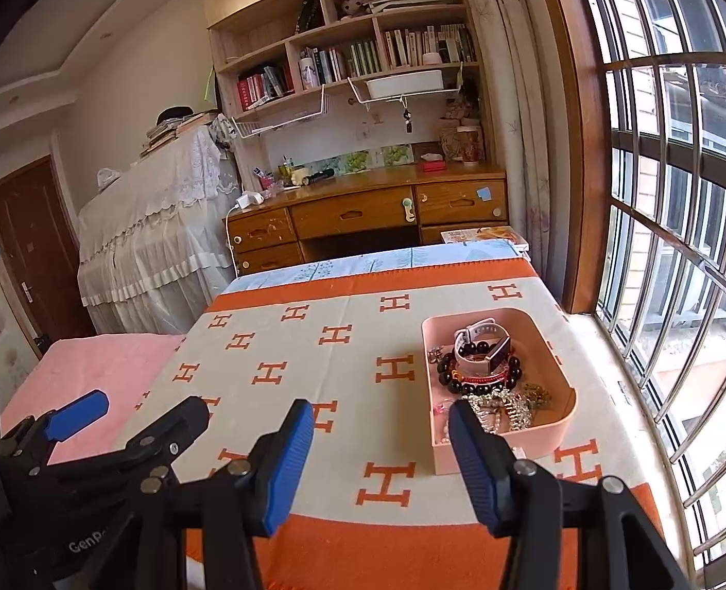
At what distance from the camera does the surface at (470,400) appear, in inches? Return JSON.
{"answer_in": 10.7}
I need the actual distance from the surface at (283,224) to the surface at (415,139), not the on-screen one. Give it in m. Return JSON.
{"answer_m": 0.795}
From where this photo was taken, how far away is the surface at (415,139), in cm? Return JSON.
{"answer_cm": 144.5}
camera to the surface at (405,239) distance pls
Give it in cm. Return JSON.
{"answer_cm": 119.8}
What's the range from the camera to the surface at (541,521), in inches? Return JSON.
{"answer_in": 1.9}
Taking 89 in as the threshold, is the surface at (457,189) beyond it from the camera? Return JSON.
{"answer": false}
